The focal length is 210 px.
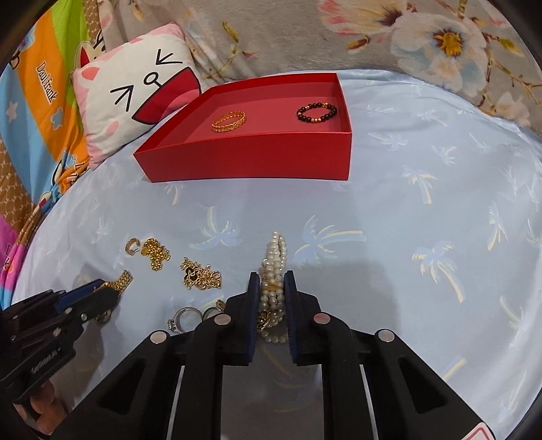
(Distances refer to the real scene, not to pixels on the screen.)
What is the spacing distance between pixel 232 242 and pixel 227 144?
0.087 metres

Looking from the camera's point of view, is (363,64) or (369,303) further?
(363,64)

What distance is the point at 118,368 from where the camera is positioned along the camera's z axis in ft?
0.145

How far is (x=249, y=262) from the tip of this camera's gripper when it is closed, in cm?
2.6

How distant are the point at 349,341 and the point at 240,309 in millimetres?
48

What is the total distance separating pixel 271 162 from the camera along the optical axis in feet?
0.596

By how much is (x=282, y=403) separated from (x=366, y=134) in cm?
28.0

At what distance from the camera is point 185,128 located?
0.289m

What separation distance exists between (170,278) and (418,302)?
175 mm

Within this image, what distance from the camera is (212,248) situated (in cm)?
15.6

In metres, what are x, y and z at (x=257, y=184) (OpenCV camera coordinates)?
(-0.014, -0.041, 0.195)

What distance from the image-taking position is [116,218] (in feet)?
0.683

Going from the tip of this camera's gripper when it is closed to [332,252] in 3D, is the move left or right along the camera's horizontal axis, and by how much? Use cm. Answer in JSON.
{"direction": "right", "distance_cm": 4.0}

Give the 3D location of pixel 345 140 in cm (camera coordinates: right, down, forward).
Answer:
(5.7, -6.9, 14.7)

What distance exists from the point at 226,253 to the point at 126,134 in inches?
17.50

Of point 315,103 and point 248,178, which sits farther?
point 315,103

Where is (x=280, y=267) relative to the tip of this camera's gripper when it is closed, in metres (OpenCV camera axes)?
(0.004, -0.011, 0.003)

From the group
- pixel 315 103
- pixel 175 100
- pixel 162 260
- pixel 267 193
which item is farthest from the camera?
pixel 175 100

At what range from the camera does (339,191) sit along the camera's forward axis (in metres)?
0.172

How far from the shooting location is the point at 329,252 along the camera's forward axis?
0.138m

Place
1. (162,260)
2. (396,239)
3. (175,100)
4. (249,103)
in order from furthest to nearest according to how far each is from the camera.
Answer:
(175,100) → (249,103) → (162,260) → (396,239)

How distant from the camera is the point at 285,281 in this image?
0.365 feet

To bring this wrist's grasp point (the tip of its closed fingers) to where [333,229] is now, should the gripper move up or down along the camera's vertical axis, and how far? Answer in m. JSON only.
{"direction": "up", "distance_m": 0.035}

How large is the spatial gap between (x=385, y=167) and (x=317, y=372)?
19.0cm

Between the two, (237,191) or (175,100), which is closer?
(237,191)

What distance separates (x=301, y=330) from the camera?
7.5cm

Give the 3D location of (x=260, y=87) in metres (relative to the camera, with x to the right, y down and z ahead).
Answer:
(-0.021, -0.259, 0.326)
